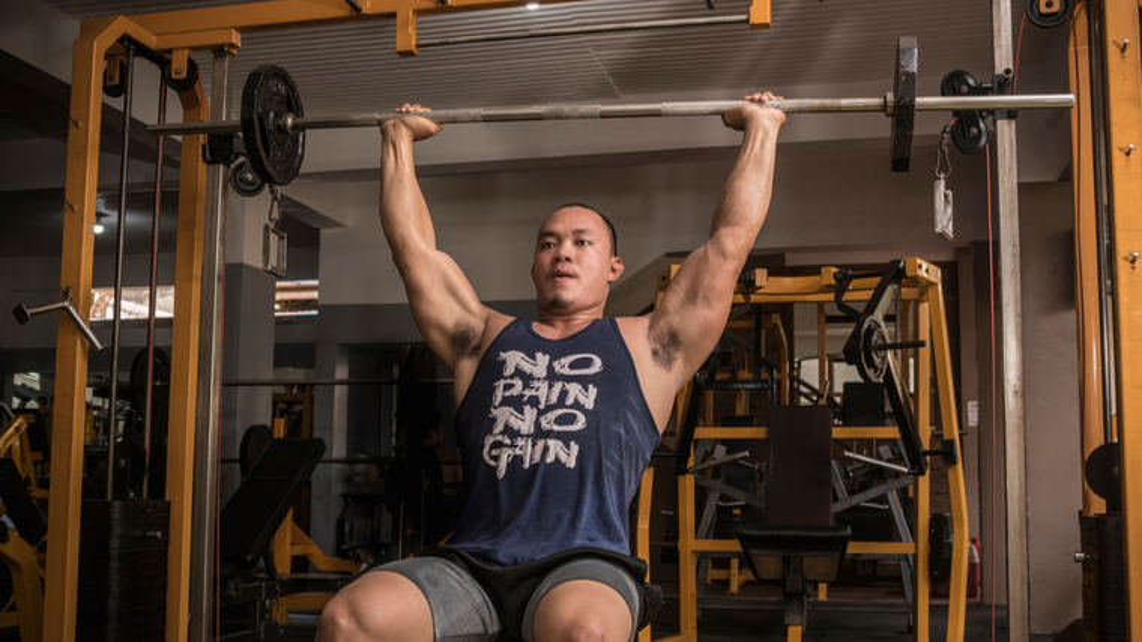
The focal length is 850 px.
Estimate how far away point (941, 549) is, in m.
3.195
